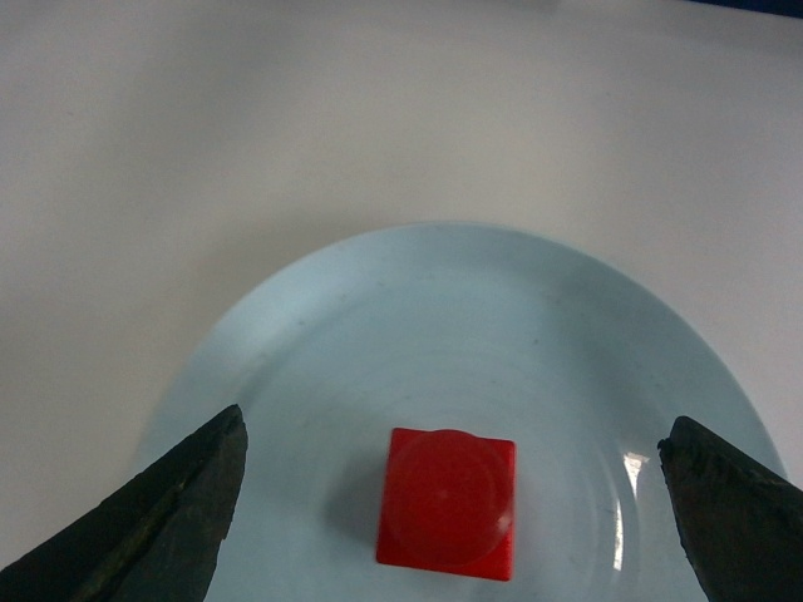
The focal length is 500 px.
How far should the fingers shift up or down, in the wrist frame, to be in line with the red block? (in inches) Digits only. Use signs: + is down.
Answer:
1.0
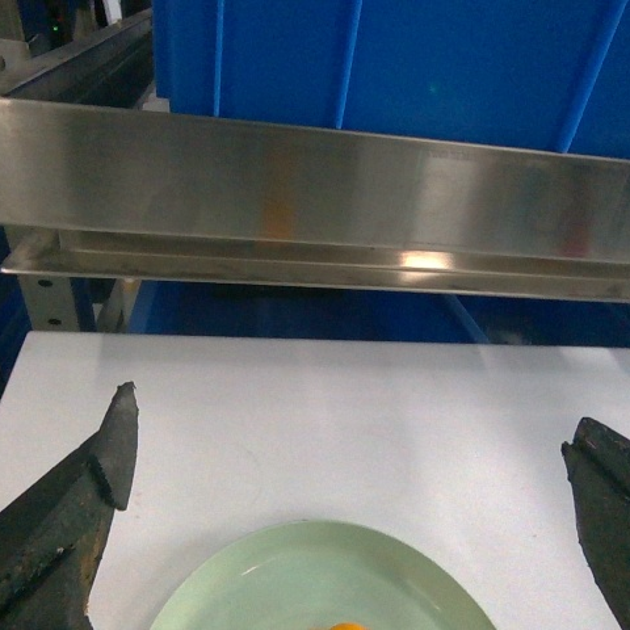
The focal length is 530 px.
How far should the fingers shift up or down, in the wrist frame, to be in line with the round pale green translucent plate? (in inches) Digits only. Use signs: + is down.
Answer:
7.4
